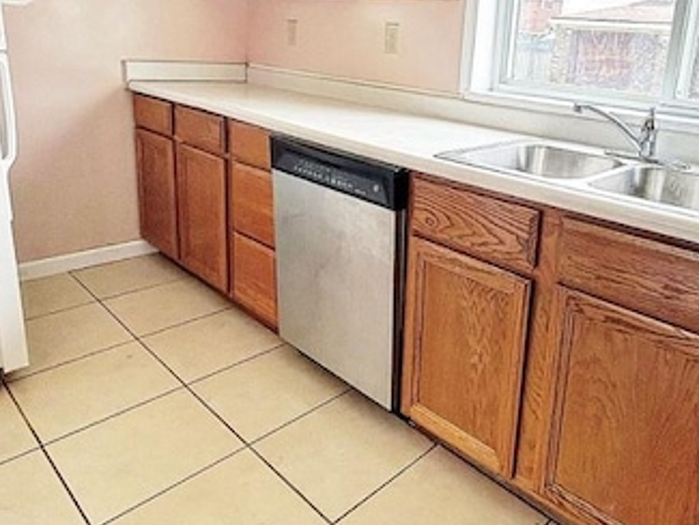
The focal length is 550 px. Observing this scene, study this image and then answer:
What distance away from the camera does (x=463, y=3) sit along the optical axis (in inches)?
74.6

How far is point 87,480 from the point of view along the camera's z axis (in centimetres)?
169

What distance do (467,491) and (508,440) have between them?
231 mm

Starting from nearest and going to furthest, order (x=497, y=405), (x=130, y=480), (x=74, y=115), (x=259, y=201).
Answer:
1. (x=497, y=405)
2. (x=130, y=480)
3. (x=259, y=201)
4. (x=74, y=115)

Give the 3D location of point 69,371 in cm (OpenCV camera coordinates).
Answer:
(-90, 34, 217)

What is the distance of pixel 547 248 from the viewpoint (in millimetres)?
1188

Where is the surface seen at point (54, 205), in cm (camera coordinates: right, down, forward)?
(-129, -29, 285)

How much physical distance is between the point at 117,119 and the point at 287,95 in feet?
2.76

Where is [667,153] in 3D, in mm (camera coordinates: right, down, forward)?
(937, -315, 1441)

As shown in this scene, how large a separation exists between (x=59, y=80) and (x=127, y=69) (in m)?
0.28

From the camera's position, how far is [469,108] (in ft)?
6.43

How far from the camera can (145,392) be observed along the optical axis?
6.66 ft

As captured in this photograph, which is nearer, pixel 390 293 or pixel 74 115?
pixel 390 293

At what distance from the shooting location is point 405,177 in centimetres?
148

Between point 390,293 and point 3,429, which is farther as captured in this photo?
point 3,429

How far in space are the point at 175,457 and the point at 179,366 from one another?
1.52 ft

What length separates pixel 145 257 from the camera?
10.2 feet

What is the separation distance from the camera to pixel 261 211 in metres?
2.12

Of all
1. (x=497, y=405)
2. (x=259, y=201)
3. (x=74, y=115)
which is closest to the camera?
(x=497, y=405)

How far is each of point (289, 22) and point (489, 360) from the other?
207cm

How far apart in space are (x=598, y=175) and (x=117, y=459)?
1523 millimetres

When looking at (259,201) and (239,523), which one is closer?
(239,523)

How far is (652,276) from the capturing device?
101cm
